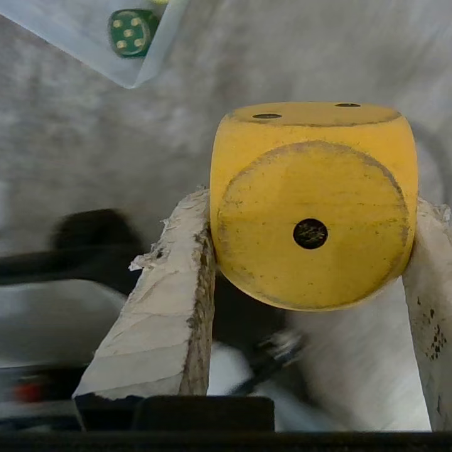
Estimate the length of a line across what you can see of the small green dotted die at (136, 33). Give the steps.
Real span: about 5.3 cm
Edge pixels: (109, 33), (154, 33)
Span in pixels = 154 - 109 = 45 px
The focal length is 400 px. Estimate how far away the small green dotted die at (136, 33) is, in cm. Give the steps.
Distance from the camera = focal length * real span / span in pixels = 400 * 5.3 / 45 = 47.1 cm
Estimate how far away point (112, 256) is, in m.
0.391
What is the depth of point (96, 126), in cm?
56.6
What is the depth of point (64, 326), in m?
0.373
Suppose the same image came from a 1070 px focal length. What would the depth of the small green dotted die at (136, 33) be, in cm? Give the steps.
Distance from the camera = focal length * real span / span in pixels = 1070 * 5.3 / 45 = 126.0 cm
